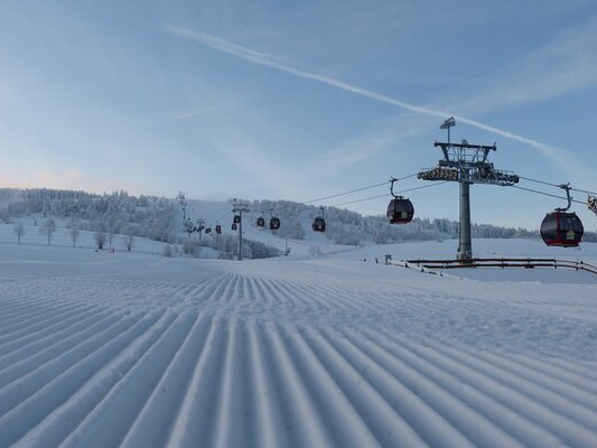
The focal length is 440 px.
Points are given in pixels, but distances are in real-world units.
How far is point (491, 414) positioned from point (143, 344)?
4146 mm

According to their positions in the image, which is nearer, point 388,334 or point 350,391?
point 350,391

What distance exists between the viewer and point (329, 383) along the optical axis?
4282mm

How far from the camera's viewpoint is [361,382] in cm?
435

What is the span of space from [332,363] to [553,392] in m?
2.17

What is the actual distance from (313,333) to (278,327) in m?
0.70

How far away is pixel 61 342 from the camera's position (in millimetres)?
5620

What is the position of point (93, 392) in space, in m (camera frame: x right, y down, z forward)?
(-1.83, 1.51, 3.81)

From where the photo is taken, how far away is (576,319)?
8502 mm

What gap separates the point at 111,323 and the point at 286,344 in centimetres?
309

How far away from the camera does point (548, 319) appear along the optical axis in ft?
27.4

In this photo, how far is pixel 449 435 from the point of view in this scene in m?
3.15

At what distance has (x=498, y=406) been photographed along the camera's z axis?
3741mm

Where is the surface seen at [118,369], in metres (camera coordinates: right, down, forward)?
(-1.91, 1.54, 4.54)

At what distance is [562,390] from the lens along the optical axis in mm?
4204

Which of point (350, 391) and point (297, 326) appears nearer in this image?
point (350, 391)

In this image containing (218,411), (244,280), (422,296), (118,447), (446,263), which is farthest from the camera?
(446,263)

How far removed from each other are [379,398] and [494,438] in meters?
1.02

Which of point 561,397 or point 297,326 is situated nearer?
point 561,397

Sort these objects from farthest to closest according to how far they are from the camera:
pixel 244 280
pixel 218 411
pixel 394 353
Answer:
pixel 244 280 > pixel 394 353 > pixel 218 411

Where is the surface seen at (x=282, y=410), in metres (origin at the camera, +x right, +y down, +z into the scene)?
(-0.13, 1.54, 3.60)

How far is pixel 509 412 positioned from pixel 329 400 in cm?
144

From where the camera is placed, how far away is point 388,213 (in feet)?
76.3
